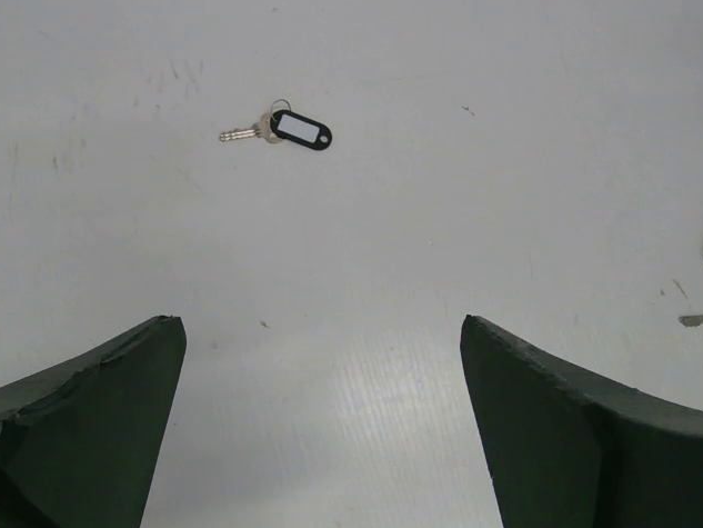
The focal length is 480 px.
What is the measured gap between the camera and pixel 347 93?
1.255 feet

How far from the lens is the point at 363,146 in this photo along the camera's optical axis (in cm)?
37.2

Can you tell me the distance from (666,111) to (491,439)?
422 mm

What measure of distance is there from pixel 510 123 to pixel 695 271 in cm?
18.5

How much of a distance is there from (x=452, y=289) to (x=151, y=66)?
0.28 meters

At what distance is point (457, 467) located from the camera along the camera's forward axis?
320mm

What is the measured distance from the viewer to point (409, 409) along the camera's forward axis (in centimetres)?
32.5

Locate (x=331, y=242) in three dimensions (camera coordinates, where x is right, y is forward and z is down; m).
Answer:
(-0.015, 0.347, -0.015)

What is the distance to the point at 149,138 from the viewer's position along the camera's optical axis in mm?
346

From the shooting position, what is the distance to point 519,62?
41.7 cm

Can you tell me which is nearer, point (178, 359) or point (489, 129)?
point (178, 359)

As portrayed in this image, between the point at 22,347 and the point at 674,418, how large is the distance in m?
0.34

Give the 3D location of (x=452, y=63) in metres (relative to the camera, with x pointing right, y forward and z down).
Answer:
(0.083, 0.406, -0.166)

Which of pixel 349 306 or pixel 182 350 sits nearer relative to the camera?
pixel 182 350

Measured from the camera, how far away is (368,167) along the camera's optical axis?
0.37 meters

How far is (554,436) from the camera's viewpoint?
90 millimetres

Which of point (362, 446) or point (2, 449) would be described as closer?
point (2, 449)

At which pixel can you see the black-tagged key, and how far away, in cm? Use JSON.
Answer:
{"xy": [280, 128], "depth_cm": 36.1}
